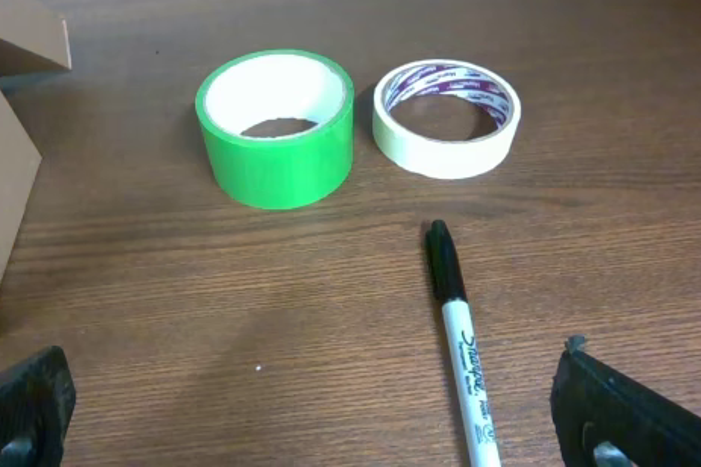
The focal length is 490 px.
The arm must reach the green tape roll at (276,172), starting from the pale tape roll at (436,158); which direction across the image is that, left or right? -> Left
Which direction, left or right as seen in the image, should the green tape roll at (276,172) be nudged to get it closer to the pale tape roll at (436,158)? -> Right
